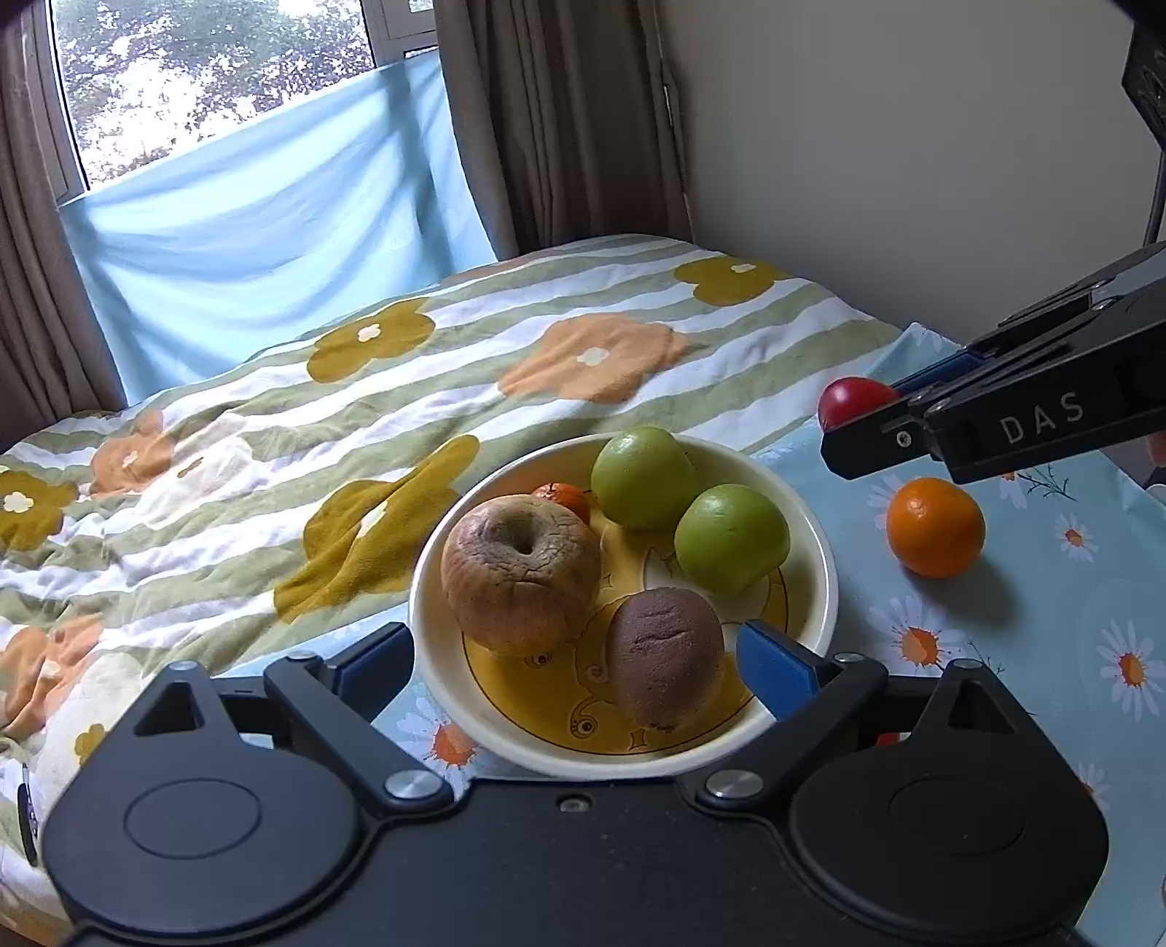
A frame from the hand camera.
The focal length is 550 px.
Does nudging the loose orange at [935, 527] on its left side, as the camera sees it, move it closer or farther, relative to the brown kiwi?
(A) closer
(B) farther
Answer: (B)
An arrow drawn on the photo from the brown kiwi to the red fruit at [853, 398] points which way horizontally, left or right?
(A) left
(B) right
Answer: (B)
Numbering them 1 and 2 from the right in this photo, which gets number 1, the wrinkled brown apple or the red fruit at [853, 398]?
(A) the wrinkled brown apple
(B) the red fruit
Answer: (B)
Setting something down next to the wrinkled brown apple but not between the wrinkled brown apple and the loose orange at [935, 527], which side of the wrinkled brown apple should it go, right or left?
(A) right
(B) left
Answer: (B)
